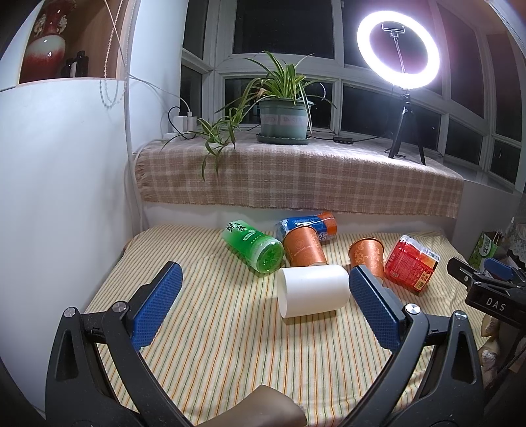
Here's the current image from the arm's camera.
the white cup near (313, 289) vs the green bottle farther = green bottle
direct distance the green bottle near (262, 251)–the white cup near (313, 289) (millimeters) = 115
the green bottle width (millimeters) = 57
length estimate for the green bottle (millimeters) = 132
